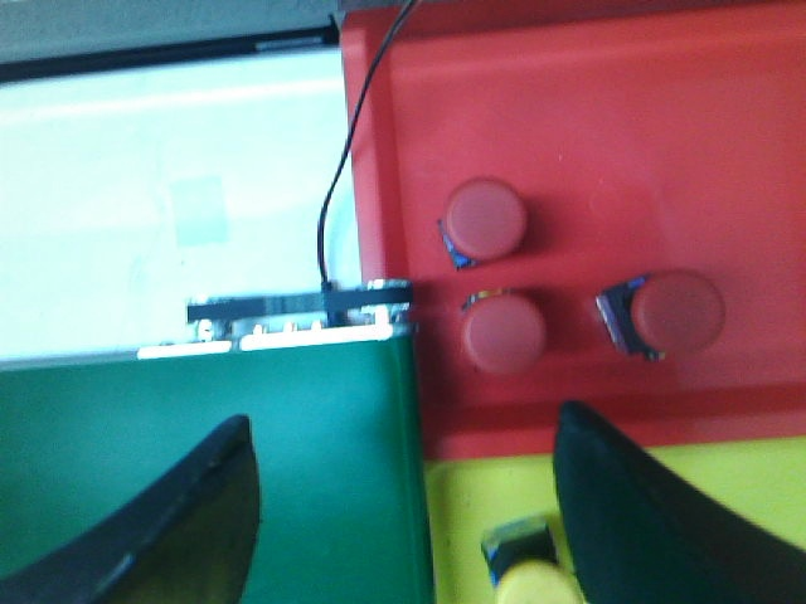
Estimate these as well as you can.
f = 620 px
<question>If this photo were rotated 180 degrees, would the red tray at (579, 126) end up right of centre?</question>
<answer>no</answer>
<question>Turning the photo 90 degrees so its right edge becomes the bottom, would the yellow button at (535, 573) be above or below the gripper?</question>
<answer>below</answer>
